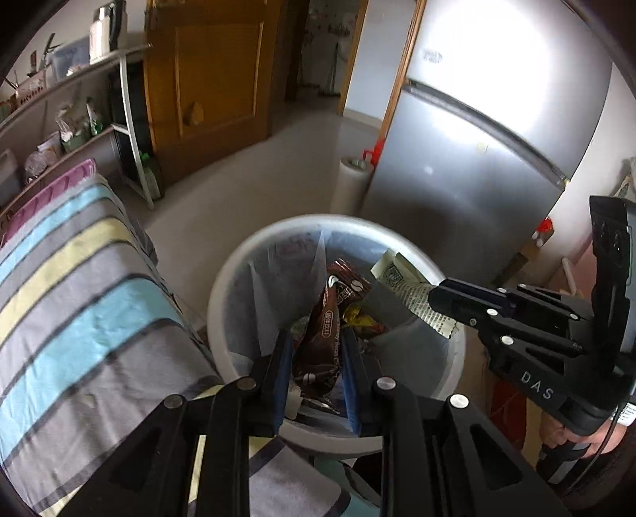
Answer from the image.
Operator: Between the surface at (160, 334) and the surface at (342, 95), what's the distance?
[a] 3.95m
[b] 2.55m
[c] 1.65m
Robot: b
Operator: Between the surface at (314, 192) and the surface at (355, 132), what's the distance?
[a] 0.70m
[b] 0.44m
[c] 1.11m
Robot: c
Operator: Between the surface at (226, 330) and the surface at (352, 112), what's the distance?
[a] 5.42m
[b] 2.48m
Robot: b
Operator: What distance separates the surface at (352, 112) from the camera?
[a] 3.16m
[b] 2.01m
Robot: b
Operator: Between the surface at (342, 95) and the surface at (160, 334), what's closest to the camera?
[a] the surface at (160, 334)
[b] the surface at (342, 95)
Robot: a
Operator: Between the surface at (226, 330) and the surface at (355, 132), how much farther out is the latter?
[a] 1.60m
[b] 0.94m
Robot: a
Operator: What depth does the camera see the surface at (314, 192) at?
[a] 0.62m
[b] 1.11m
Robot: b
